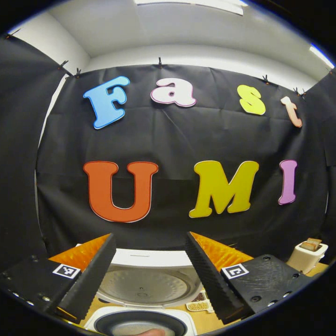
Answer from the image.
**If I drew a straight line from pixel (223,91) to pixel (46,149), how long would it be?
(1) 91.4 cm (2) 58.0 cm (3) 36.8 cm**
(1) 91.4 cm

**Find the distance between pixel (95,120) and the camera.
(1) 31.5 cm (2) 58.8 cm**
(2) 58.8 cm

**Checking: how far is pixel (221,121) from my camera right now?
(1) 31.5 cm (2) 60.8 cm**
(2) 60.8 cm

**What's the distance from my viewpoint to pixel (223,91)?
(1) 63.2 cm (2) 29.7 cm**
(1) 63.2 cm

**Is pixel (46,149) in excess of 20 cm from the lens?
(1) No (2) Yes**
(2) Yes

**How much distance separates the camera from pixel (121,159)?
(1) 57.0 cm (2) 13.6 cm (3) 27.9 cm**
(1) 57.0 cm

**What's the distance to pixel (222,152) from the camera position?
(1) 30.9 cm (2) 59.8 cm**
(2) 59.8 cm

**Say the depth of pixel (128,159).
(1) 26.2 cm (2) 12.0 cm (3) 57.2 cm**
(3) 57.2 cm

